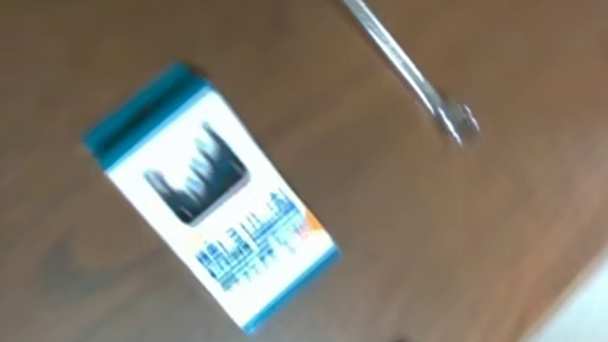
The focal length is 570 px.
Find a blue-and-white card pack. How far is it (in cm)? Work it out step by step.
Pixel: (185, 164)
Edge pixels: (133, 99), (295, 289)
Size in pixels = sqrt((295 - 133)**2 + (289 - 99)**2) = 250 px
Physical size ~ 14.7 cm
Depth = focal length * physical size / size in pixels = 570 * 14.7 / 250 = 33.5 cm
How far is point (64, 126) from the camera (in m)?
0.328
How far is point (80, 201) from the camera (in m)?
0.333
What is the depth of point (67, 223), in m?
0.333
